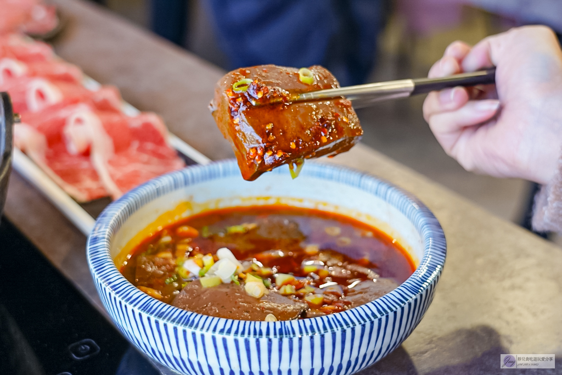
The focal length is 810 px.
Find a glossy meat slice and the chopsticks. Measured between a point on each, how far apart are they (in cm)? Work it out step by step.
Glossy meat slice: pixel (281, 120), depth: about 36.2 cm
Chopsticks: pixel (395, 89), depth: about 39.4 cm
Gap across the image: about 5.8 cm
Depth gap = 39.4 - 36.2 = 3.2 cm
Straight-line distance = sqrt(gap across the image^2 + depth gap^2) = sqrt(5.8^2 + 3.2^2) = 6.6 cm
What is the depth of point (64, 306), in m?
0.397
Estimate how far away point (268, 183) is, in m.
0.428
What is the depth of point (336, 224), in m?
0.416
